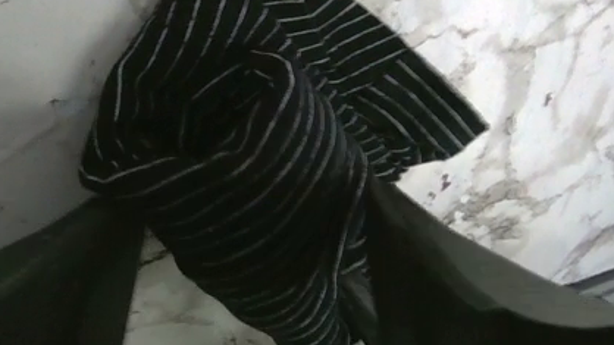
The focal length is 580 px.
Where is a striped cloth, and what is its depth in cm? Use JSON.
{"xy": [254, 100], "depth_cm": 13.4}
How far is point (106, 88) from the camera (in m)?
0.13
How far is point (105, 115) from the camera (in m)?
0.13
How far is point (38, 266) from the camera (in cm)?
8.8
